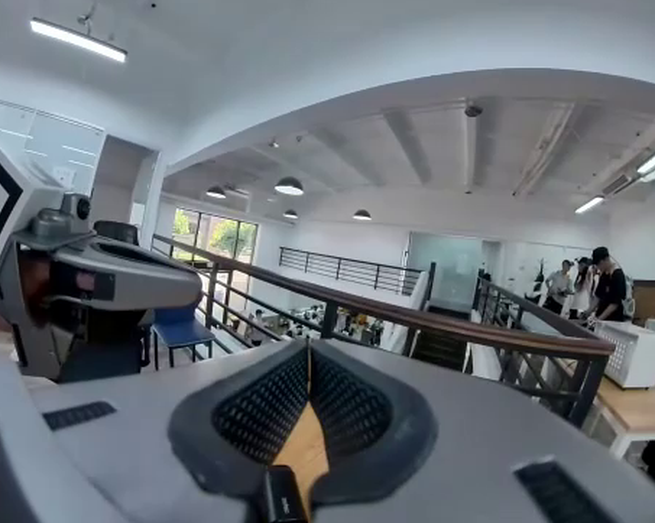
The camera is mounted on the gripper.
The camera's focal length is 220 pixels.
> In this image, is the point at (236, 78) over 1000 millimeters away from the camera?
yes
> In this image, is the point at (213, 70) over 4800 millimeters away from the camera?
no
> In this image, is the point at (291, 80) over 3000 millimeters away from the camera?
no
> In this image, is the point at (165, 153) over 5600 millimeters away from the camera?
no
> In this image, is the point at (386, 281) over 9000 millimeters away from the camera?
no
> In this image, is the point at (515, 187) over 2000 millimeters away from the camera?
yes
